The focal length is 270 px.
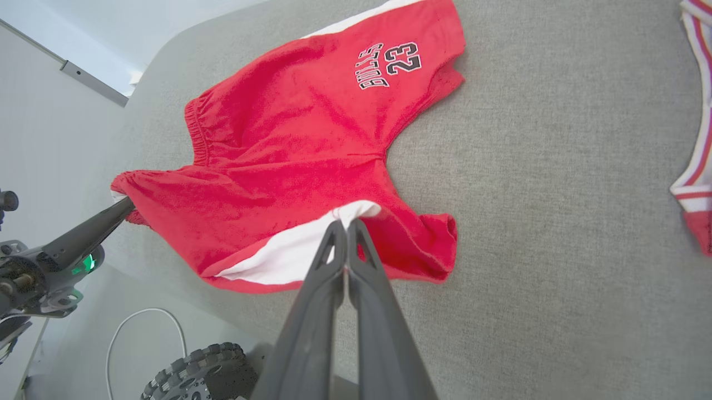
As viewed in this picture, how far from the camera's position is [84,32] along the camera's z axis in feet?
2.761

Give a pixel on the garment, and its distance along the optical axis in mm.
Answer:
(289, 139), 272 mm

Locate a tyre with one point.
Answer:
(206, 373)

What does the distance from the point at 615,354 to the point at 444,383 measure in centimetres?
10.4

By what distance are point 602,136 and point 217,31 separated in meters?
0.566

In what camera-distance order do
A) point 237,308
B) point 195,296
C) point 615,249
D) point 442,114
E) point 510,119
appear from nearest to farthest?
point 615,249, point 510,119, point 442,114, point 237,308, point 195,296

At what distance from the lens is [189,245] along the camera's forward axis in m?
0.220

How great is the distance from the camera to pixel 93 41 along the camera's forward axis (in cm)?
87.5

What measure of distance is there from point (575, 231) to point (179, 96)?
20.79 inches

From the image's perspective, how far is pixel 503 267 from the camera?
185mm

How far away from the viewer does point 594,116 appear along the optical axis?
185 millimetres

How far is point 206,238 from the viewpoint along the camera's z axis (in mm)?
229

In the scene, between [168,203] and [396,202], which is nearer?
[396,202]

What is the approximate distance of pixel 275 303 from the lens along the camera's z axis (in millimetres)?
252

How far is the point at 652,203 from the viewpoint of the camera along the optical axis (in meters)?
0.159

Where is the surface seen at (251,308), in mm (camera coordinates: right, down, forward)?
(-104, 87, 263)

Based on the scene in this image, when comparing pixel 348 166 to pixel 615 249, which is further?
pixel 348 166

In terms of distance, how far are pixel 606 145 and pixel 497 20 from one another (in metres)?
0.151

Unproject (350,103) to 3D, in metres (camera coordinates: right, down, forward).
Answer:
(-0.006, -0.109, 0.253)
